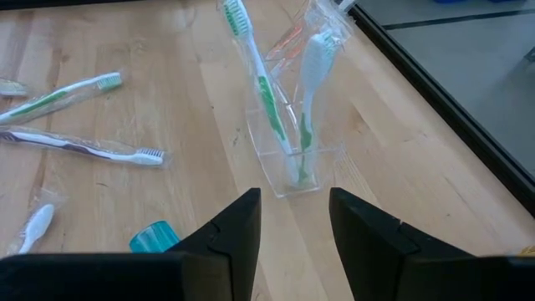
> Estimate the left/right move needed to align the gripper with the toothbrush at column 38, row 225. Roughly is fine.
left by 21 cm
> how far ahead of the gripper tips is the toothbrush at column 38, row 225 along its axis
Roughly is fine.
10 cm
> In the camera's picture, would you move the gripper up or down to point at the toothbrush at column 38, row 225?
down
